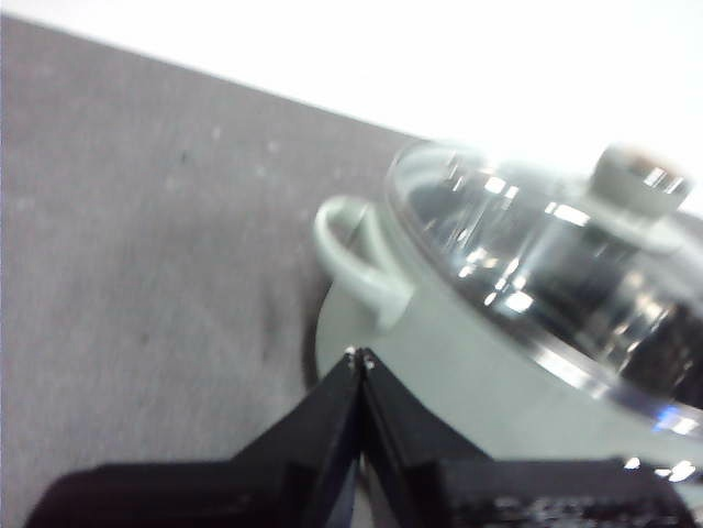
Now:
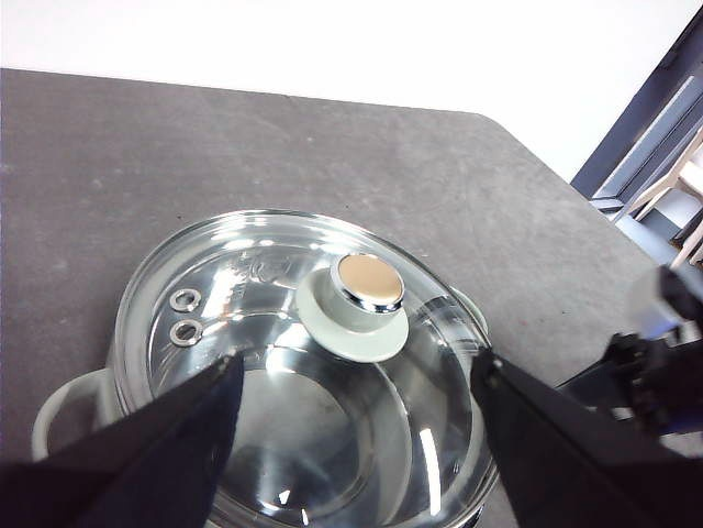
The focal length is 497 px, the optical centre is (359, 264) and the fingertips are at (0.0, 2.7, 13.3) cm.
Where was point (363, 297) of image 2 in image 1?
[646, 172]
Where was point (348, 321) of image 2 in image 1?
[623, 200]
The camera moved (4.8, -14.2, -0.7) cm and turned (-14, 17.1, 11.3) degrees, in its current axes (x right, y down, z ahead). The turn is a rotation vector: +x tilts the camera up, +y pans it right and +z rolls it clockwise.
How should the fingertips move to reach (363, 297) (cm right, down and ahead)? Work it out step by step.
Match in image 1: (646, 172)
Lens distortion: small
With the camera's turn undone = (646, 172) rotated by (14, -17.1, -11.3) degrees = (455, 16)
Parallax in y = 16 - 297 = -281 px
Pixels from centre = 16 - 264 = -248 px
Depth = (focal length * move down - pixels from centre * move ahead) / parallax = (497 * (-14.2) - (-248) * (-0.7)) / (-281) = (-7057.4 - 173.6) / (-281) = -7231 / (-281) = 25.7 cm
Right of the camera = (x - centre x) * depth / focal length = (363 - 359) * 25.7 / 497 = 0.2 cm
Down from the camera = (y - centre y) * depth / focal length = (297 - 264) * 25.7 / 497 = 1.7 cm
Offset = (right, down, depth) - fingertips = (0.2, 1.7, 25.7) - (0.0, 2.7, 13.3) = (0.2, -1.0, 12.4) cm
Would the fingertips close on that exact spot? no
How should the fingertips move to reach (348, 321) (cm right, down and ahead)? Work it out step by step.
Match in image 1: (623, 200)
Lens distortion: small
With the camera's turn undone = (623, 200) rotated by (14, -17.1, -11.3) degrees = (438, 47)
Parallax in y = 47 - 321 = -274 px
Pixels from centre = 47 - 264 = -217 px
Depth = (focal length * move down - pixels from centre * move ahead) / parallax = (497 * (-14.2) - (-217) * (-0.7)) / (-274) = (-7057.4 - 151.9) / (-274) = -7209.3 / (-274) = 26.3 cm
Right of the camera = (x - centre x) * depth / focal length = (348 - 359) * 26.3 / 497 = -0.6 cm
Down from the camera = (y - centre y) * depth / focal length = (321 - 264) * 26.3 / 497 = 3.0 cm
Offset = (right, down, depth) - fingertips = (-0.6, 3.0, 26.3) - (0.0, 2.7, 13.3) = (-0.6, 0.3, 13.0) cm
Would the fingertips close on that exact spot? no
